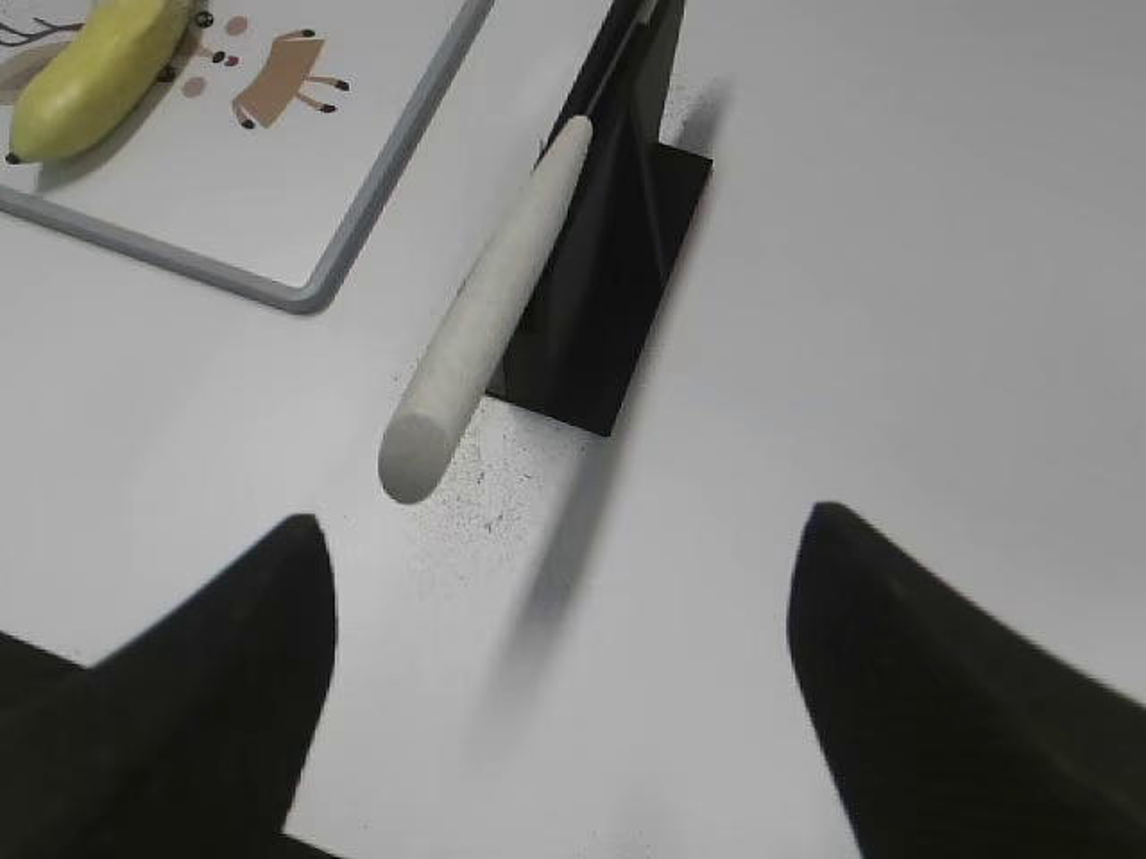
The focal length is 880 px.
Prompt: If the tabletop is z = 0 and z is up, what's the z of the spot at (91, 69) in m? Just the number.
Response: 0.036

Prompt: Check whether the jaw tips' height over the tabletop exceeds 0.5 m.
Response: no

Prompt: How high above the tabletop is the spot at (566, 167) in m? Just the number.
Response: 0.138

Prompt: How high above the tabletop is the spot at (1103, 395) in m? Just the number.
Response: 0.000

